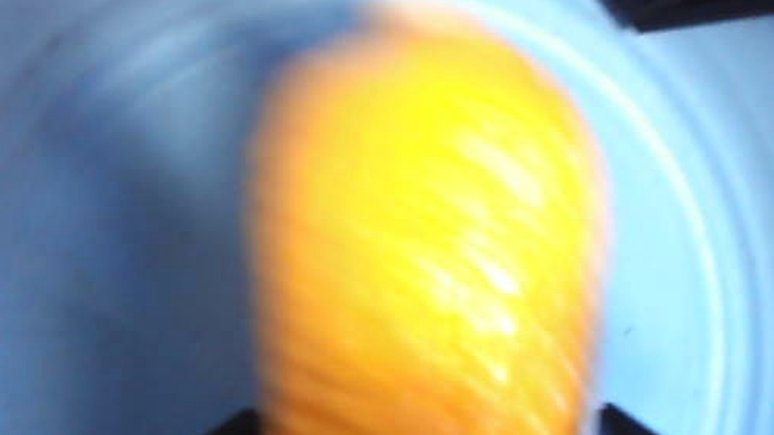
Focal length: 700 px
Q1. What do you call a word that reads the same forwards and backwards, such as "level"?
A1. A palindrome

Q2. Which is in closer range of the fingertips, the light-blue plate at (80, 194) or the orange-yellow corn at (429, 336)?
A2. the orange-yellow corn

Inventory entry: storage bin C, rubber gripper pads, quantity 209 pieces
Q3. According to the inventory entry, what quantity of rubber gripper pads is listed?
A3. 209 pieces

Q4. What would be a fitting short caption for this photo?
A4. Blurry yellow-orange object over light blue

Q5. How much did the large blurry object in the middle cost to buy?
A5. Can't tell from the photo.

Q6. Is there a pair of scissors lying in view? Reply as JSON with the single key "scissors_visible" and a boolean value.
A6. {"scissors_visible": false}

